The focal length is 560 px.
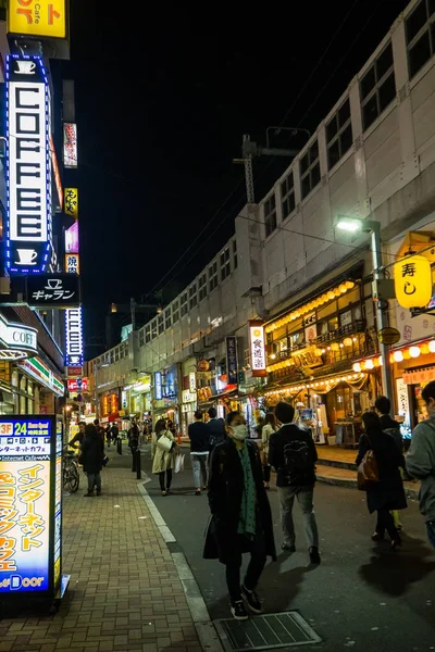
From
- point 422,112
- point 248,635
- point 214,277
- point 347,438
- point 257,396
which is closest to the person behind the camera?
point 248,635

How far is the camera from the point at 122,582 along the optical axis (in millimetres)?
6105

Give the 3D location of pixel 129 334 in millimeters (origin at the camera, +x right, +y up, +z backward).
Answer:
(-12040, -1122, -76812)

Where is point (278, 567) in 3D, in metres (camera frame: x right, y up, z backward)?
(0.74, -2.91, -6.72)

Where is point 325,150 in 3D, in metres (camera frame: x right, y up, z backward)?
(4.69, 7.61, -24.20)

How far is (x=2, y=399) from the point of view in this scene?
15695 mm

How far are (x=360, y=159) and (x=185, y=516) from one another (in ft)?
50.6

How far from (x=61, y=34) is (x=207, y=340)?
31.4 m

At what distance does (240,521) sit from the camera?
201 inches

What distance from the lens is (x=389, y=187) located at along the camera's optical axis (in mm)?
18781

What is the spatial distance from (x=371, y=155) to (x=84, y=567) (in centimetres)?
1761

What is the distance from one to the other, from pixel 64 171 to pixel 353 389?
1992cm

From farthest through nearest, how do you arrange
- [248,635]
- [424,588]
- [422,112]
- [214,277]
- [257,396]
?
[214,277] > [257,396] > [422,112] > [424,588] > [248,635]

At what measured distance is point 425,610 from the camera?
16.5ft

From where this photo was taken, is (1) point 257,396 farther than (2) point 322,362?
Yes

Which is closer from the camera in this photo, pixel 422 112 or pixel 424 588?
pixel 424 588

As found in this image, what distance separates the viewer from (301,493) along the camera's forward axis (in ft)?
22.6

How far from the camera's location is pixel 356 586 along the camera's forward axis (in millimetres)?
5871

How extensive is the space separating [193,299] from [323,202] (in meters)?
28.3

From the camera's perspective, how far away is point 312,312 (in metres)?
26.6

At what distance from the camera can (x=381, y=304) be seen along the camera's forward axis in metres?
15.6

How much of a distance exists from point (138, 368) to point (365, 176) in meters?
55.5

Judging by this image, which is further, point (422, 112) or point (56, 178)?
point (56, 178)
